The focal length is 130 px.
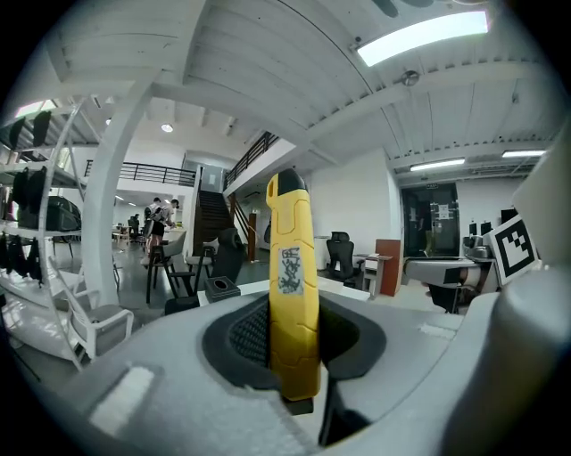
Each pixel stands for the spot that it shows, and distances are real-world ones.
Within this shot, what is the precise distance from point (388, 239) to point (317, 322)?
275.1 cm

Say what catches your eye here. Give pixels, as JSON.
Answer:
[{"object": "railed mezzanine", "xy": [153, 171]}]

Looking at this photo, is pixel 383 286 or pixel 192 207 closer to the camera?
pixel 383 286

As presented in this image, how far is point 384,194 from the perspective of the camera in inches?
85.79

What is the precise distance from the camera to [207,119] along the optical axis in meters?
2.925

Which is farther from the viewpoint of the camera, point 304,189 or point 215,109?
point 215,109

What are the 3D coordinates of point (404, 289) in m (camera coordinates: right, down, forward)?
(2.315, 1.307, 1.971)

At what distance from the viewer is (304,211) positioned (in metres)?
0.094

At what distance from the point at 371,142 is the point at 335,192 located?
52.25 inches

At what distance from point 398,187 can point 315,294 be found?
176.89 inches

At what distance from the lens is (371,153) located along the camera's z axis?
232.0 cm

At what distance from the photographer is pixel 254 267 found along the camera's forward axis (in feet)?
10.115

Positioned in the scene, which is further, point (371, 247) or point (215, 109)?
point (371, 247)

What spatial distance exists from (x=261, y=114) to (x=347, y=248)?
2391mm

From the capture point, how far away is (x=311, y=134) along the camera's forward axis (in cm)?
199.2

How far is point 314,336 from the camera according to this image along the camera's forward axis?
2.75 inches

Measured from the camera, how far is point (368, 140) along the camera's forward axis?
2.082 metres

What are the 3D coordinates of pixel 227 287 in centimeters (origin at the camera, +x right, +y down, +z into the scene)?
(-26.8, 28.9, 54.6)
